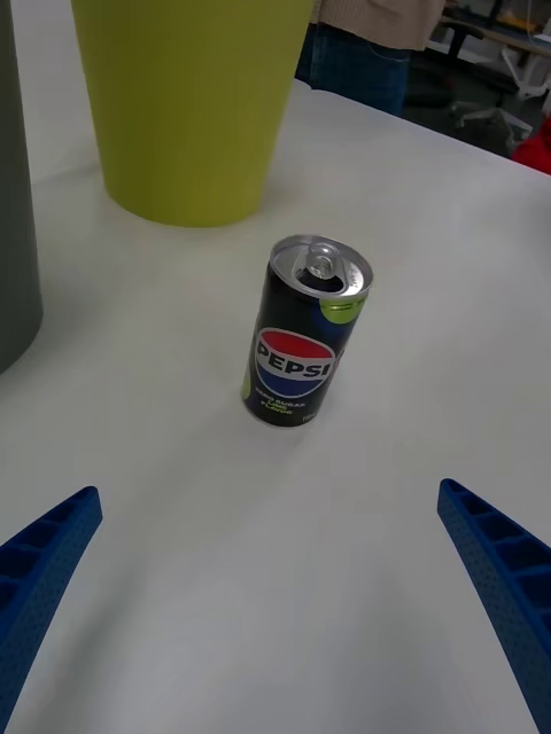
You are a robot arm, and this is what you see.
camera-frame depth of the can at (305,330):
219 mm.
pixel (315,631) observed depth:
206 mm.
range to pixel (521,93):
3141 mm.
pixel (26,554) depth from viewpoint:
118 mm.
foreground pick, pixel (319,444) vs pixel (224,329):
Pixel (319,444).
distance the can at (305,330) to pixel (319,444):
87 mm.
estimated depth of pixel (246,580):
215 mm.
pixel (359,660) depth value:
201 mm.
